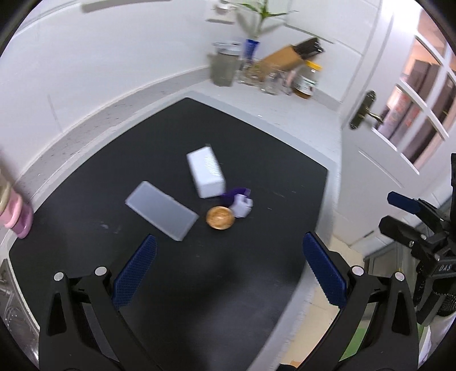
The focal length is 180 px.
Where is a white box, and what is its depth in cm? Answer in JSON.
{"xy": [206, 173], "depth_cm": 25.3}
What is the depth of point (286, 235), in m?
0.264
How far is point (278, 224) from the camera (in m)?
0.274
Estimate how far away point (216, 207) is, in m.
0.254
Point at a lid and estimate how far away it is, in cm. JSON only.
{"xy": [309, 63], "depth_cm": 53.7}
